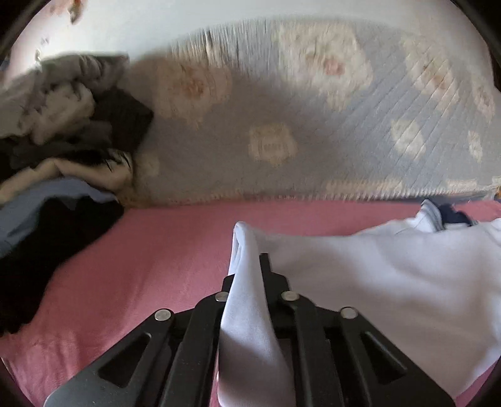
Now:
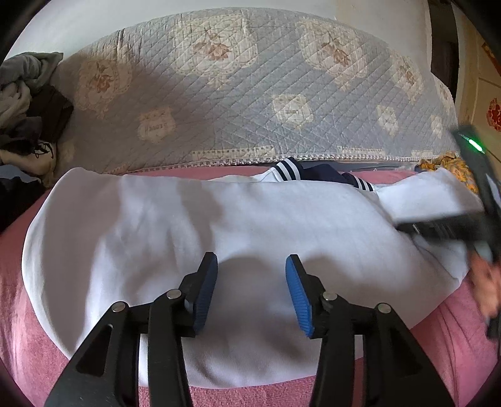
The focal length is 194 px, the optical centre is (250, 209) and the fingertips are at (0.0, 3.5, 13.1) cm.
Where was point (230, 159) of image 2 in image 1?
[365, 192]
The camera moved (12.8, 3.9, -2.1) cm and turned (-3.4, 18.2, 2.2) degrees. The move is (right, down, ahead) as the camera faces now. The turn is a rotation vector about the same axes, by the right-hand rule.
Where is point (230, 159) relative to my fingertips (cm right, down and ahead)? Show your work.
In image 1: (365, 192)
Lens distortion: too large to triangulate
Estimated depth ~ 34.5 cm
Right of the camera ~ -3.6 cm
Down from the camera ~ -9.2 cm
Offset = (right, down, depth) - fingertips = (-3.6, -9.2, 34.5) - (0.0, 3.5, 13.1) = (-3.6, -12.7, 21.4) cm
Would the fingertips close on that exact spot? no
